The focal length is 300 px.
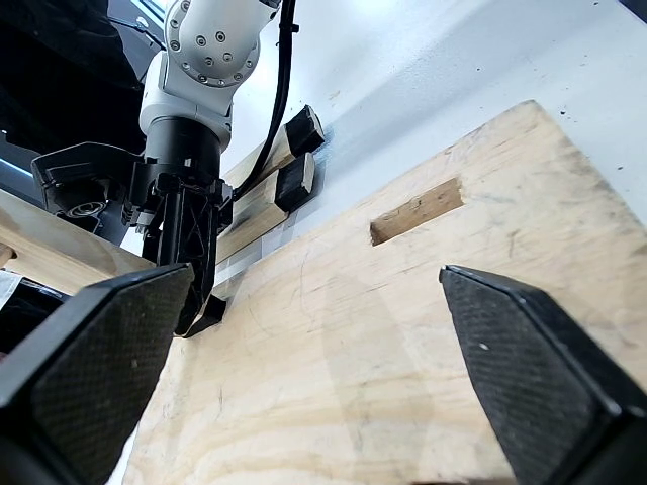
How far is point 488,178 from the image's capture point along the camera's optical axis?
116mm

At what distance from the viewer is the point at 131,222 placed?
18.6cm

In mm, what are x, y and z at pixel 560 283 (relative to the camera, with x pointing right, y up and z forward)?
(69, -7, 89)

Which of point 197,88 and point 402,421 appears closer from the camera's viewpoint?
point 402,421

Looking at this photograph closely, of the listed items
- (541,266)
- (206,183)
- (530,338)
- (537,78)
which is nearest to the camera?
(530,338)

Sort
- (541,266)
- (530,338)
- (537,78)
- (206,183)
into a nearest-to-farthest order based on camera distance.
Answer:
(530,338) → (541,266) → (537,78) → (206,183)

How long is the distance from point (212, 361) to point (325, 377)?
0.09 m

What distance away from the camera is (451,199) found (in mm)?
122

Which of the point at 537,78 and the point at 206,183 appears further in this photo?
the point at 206,183

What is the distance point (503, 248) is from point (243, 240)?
0.590 feet

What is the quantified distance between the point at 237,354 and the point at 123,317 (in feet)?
0.36

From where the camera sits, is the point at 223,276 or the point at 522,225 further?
the point at 223,276

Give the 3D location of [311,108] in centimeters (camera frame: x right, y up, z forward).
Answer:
(-0.9, 11.7, 23.9)

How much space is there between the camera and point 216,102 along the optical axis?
0.707ft

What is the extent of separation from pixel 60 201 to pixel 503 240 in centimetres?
22.5

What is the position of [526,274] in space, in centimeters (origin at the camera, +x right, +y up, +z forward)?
(6.3, -0.5, 9.5)

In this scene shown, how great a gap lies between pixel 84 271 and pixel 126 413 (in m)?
0.14

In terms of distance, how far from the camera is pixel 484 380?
0.254 ft

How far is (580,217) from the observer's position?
3.64 inches

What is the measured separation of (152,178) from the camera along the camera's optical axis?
0.18 m

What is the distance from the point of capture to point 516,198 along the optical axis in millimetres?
106

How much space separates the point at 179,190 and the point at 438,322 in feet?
0.51

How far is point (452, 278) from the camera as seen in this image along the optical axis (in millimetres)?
89
